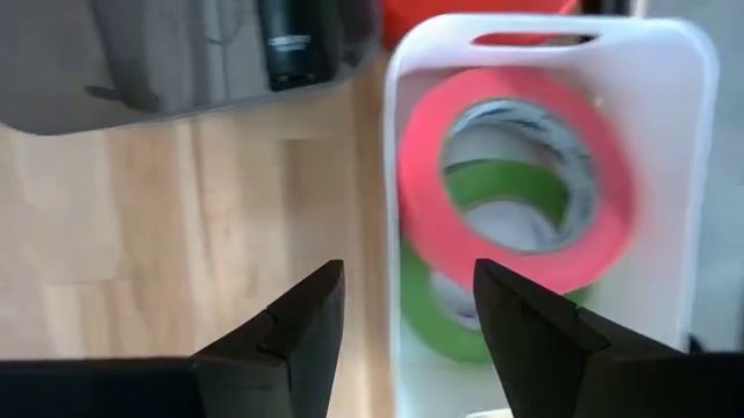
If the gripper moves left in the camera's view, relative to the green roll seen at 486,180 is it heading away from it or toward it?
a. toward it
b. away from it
b.

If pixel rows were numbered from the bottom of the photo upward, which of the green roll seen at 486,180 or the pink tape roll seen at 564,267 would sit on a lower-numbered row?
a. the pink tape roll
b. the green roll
a.

